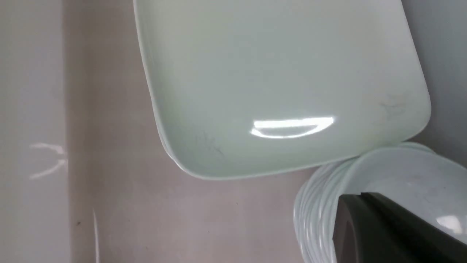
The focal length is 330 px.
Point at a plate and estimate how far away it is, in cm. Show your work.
Position in the image: (277, 84)
Edge pixels: (149, 89), (427, 89)
Span in the image = 427 − 149 = 278 px
Actual span ≈ 23.7 cm
Distance from the camera = focal length × actual span ÷ span in the image = 330 × 23.7 ÷ 278 = 28.1 cm
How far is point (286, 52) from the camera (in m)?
0.312
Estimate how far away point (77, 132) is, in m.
0.305
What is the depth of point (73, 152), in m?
0.302
